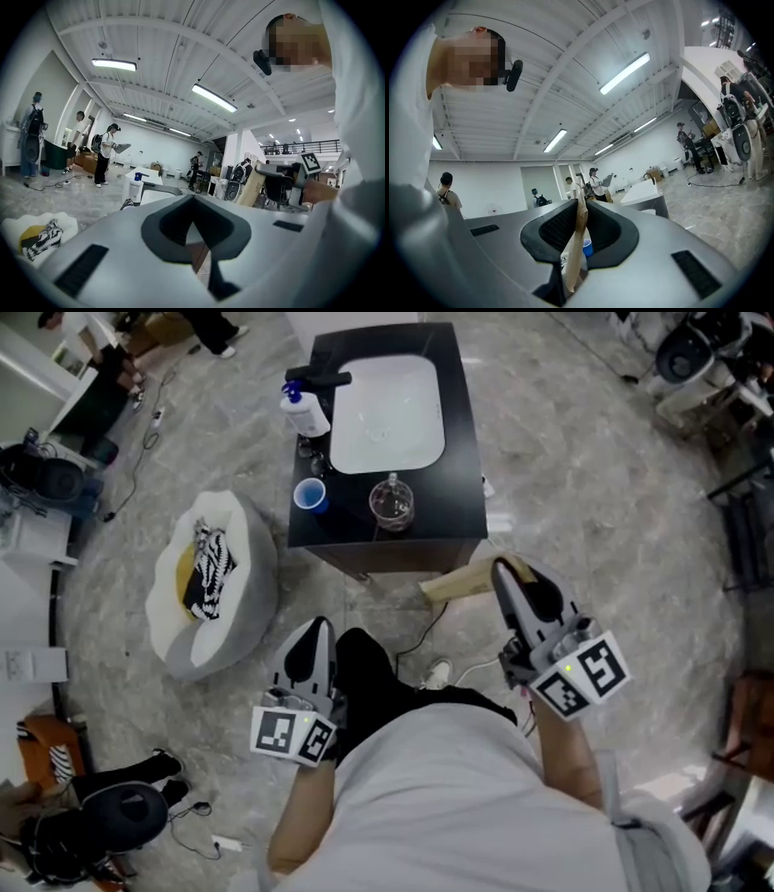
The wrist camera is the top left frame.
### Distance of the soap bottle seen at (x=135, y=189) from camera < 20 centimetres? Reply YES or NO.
NO

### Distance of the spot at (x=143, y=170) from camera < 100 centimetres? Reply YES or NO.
NO

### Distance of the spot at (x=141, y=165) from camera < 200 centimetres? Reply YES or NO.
NO

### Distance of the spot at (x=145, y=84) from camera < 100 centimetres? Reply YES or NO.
NO

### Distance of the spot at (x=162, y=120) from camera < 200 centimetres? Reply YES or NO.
NO

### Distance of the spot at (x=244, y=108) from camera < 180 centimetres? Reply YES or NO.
NO

